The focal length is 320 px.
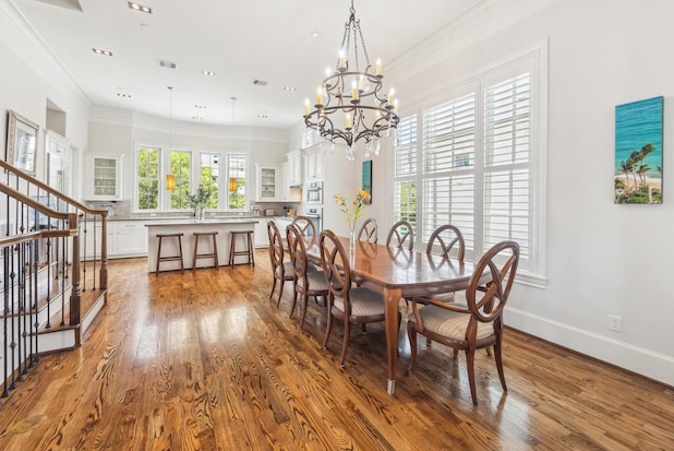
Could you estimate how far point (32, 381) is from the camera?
2241mm

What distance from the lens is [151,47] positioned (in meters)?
4.45

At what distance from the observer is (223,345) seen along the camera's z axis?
113 inches

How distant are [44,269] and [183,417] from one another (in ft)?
11.0

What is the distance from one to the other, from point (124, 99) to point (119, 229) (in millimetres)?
2773

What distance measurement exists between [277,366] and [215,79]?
5070mm

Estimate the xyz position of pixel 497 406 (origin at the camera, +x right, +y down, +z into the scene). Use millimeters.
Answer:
(1014, 1144, 2023)

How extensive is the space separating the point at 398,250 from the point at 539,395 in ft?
5.68

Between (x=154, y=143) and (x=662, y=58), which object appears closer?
(x=662, y=58)

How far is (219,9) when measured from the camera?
3.58m

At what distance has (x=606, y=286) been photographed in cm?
265

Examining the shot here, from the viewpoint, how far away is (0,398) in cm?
203

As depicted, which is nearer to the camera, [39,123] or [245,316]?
[245,316]

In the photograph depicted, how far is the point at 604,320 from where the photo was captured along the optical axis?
2663mm

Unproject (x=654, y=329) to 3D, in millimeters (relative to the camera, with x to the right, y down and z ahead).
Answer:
(2365, 772, 2399)

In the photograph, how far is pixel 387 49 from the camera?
4.52 metres

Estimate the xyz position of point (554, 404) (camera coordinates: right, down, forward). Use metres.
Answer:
(1.39, 1.15, 2.06)

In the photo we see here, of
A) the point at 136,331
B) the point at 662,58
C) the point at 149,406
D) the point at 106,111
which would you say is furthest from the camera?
the point at 106,111

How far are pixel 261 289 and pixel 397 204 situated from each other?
243 centimetres

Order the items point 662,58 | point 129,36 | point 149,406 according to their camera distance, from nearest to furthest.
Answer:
point 149,406 → point 662,58 → point 129,36

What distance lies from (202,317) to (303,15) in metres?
3.64

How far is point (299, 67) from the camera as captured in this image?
510 centimetres

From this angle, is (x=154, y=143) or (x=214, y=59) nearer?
(x=214, y=59)
